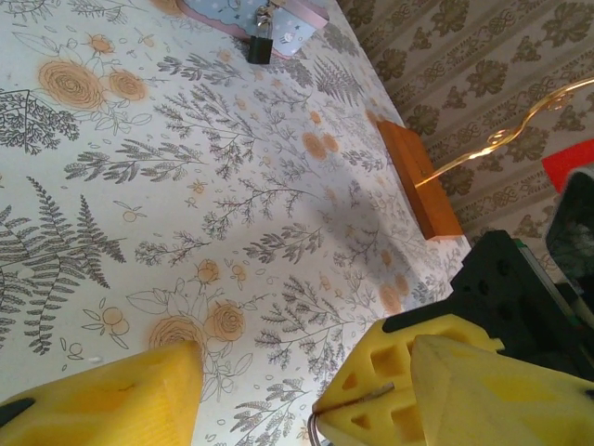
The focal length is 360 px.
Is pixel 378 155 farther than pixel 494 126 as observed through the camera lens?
No

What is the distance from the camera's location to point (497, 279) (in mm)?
145

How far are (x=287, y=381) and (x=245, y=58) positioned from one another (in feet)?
1.149

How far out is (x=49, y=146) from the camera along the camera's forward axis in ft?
0.731

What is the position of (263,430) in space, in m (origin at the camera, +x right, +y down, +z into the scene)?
(-0.025, 0.139, 0.240)

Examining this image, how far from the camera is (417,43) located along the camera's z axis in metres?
0.731

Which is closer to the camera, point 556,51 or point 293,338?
point 293,338

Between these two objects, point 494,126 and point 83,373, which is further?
point 494,126

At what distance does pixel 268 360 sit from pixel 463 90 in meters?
0.652

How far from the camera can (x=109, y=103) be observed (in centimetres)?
26.6

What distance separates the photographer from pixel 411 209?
22.23 inches

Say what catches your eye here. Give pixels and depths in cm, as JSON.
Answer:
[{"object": "key", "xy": [375, 393], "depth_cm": 11.9}]

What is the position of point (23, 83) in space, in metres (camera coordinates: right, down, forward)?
(-0.176, -0.089, 0.228)

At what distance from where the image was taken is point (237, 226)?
30.2 centimetres

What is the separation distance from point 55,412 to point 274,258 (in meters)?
0.255

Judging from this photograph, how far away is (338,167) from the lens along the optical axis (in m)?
0.462

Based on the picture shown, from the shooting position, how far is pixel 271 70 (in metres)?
0.450

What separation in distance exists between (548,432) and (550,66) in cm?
73.4
